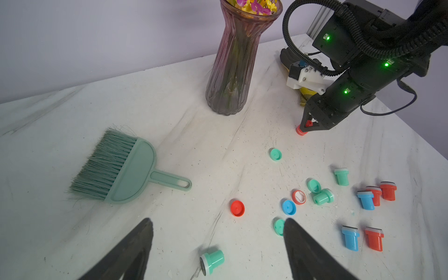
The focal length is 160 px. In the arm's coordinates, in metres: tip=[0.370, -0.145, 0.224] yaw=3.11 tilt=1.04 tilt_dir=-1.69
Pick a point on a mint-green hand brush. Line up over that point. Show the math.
Mint-green hand brush: at (126, 169)
Where the gripper would land: (203, 237)
Gap right in the image ≈ -0.148 m
Gap up in the image ≈ 0.100 m
Image right, in the arm's axes = (cos(yaw), sin(yaw)) = (cos(3.11), sin(3.11)) = (-1.000, 0.032)
Image up, in the arm's axes = (-sin(yaw), cos(yaw)) = (-0.032, -1.000)
Move = gap right × image right + gap up × image up = -0.148 × (-1.000, 0.032) + 0.100 × (-0.032, -1.000) = (0.145, -0.105) m
New position = tip + move = (0.370, -0.145) + (0.145, -0.105) = (0.515, -0.250) m
Length of the move = √(0.145² + (-0.105)²) = 0.179 m
Lined up before the move (within 0.02 m)? 0.179 ≥ 0.02, so no
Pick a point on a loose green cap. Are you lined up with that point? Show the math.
Loose green cap: at (279, 226)
Where the gripper would land: (203, 237)
Gap right in the image ≈ 0.141 m
Gap up in the image ≈ 0.017 m
Image right, in the arm's axes = (cos(yaw), sin(yaw)) = (cos(3.11), sin(3.11)) = (-1.000, 0.032)
Image up, in the arm's axes = (-sin(yaw), cos(yaw)) = (-0.032, -1.000)
Move = gap right × image right + gap up × image up = 0.141 × (-1.000, 0.032) + 0.017 × (-0.032, -1.000) = (-0.142, -0.012) m
New position = tip + move = (0.370, -0.145) + (-0.142, -0.012) = (0.228, -0.157) m
Length of the move = √((-0.142)² + (-0.012)²) = 0.143 m
Lined up (within 0.02 m)? 0.143 ≥ 0.02, so no
